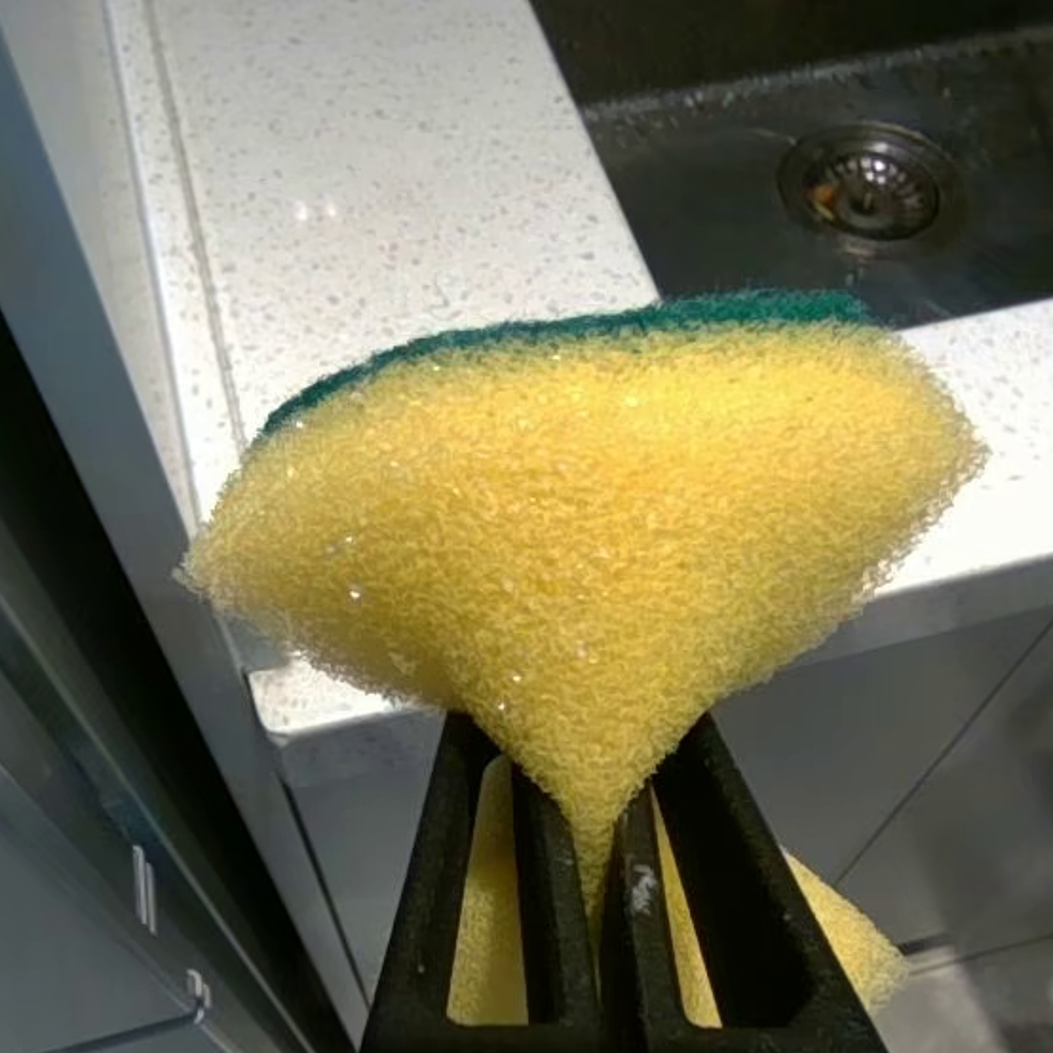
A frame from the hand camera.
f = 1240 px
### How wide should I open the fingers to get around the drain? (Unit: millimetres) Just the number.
108

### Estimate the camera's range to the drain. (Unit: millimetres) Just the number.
746

